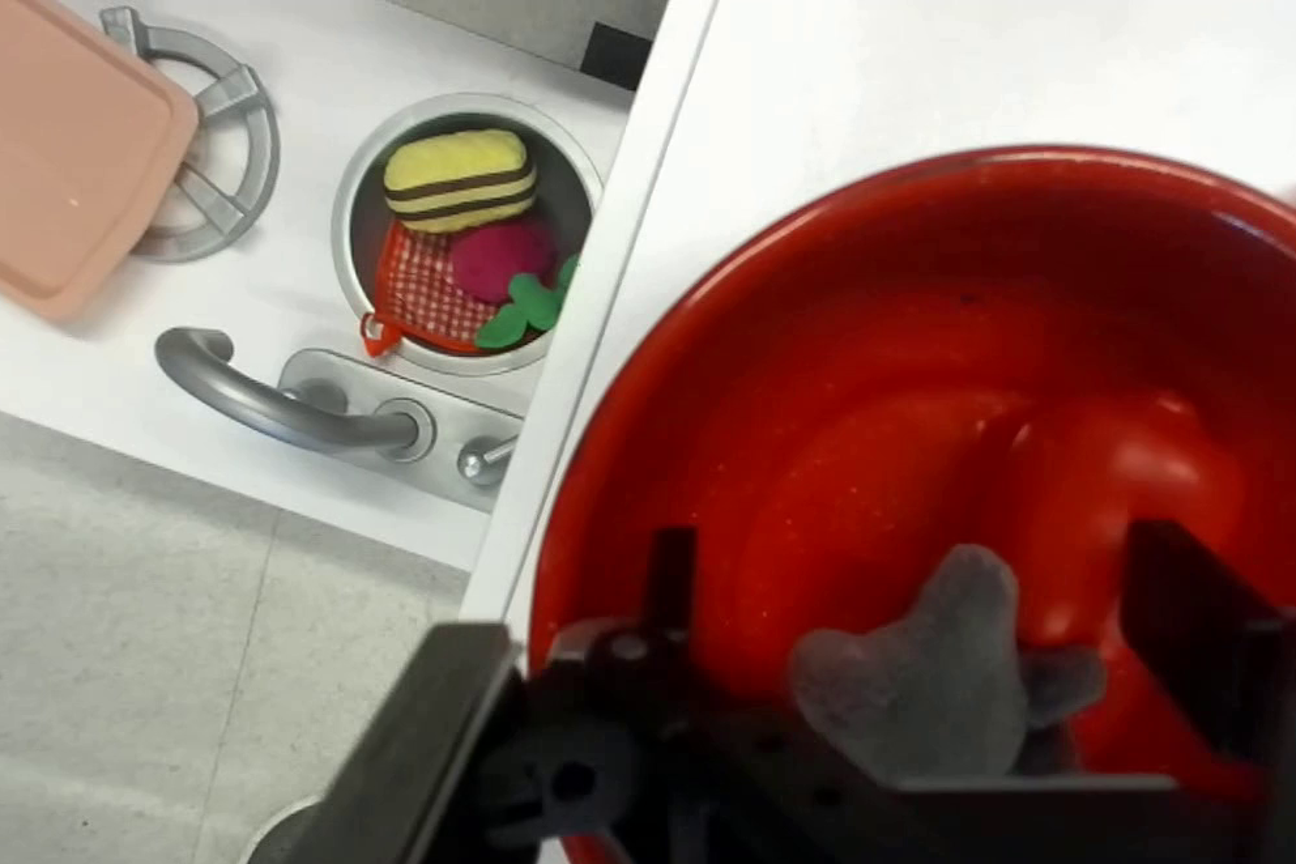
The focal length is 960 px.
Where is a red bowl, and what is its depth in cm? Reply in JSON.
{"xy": [1044, 341], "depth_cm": 18.3}
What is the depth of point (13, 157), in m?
0.540
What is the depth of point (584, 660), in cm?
11.8
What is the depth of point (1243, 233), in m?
0.151
